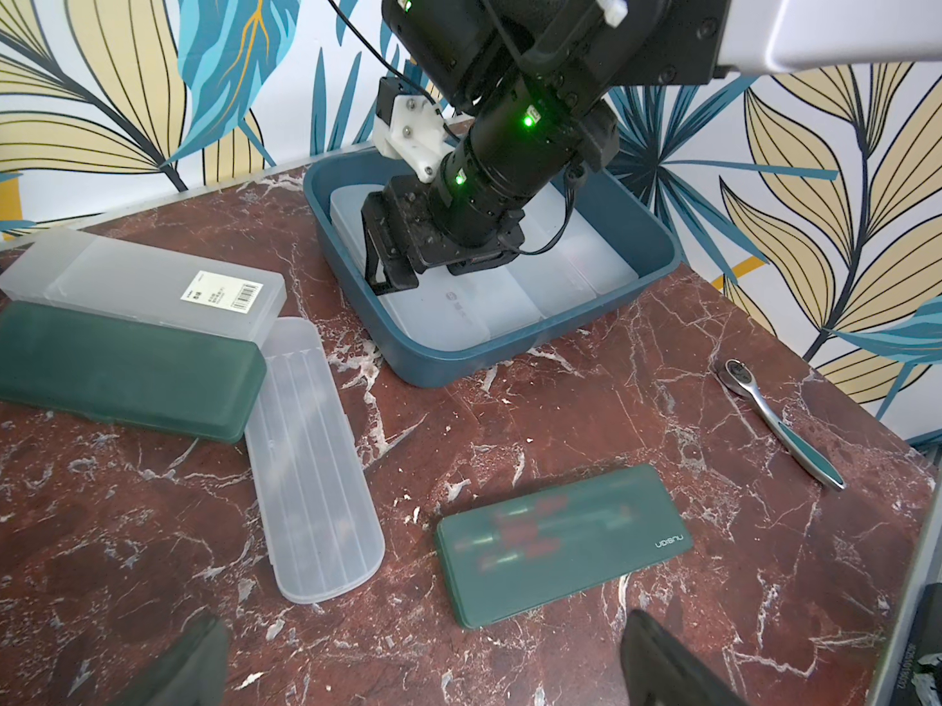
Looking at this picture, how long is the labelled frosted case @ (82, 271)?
approx. 0.219 m
